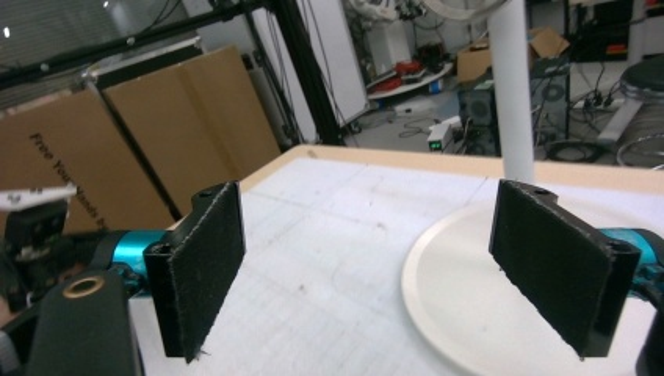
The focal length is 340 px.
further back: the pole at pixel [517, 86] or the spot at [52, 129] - the spot at [52, 129]
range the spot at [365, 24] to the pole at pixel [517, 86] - 298 cm
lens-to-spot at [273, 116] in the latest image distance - 237 cm
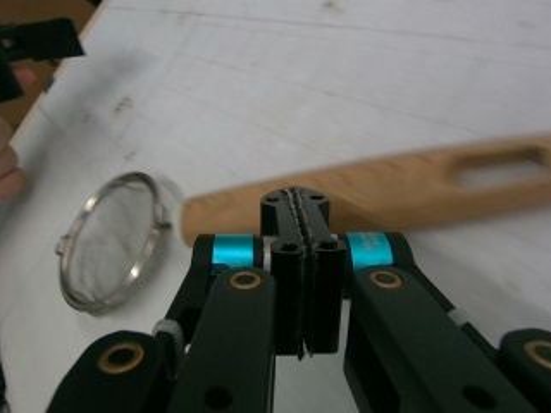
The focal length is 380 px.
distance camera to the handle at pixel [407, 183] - 10 cm
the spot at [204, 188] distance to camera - 17 cm
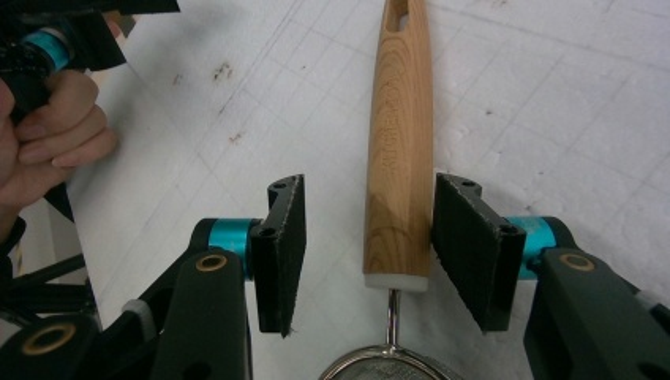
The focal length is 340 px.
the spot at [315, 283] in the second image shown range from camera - 7 cm
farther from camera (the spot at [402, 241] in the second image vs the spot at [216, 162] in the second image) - the spot at [216, 162] in the second image
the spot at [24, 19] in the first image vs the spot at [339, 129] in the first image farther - the spot at [24, 19] in the first image
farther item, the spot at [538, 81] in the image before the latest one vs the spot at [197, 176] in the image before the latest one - the spot at [197, 176] in the image before the latest one
